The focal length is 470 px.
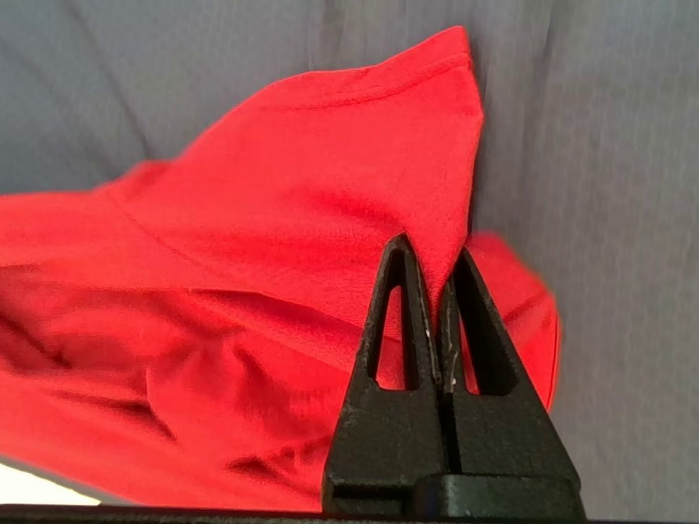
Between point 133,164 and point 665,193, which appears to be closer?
point 665,193

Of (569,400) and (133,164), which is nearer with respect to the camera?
(569,400)

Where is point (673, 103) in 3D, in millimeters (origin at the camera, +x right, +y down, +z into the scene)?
(135, -66, 185)

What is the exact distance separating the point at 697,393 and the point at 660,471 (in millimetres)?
39

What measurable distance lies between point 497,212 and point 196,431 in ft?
0.574

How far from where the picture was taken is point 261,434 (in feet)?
0.702

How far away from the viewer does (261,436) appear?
0.214 metres

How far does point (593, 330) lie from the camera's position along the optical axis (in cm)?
20.2

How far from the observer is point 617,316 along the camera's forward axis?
198mm

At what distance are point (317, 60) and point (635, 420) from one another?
230mm

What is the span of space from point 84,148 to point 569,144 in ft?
0.924

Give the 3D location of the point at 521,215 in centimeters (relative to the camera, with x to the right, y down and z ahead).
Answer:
(8.0, -2.2, 21.3)

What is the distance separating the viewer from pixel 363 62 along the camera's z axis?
236mm

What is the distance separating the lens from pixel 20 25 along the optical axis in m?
0.323

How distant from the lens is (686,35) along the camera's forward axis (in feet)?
0.599

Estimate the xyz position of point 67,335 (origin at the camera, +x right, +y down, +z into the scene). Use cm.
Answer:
(-15.3, 4.0, 26.5)

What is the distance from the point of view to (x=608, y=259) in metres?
0.199

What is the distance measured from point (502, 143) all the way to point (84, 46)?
26.4cm

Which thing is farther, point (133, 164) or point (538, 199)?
point (133, 164)

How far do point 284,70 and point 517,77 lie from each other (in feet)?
0.394

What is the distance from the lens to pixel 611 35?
0.194 metres
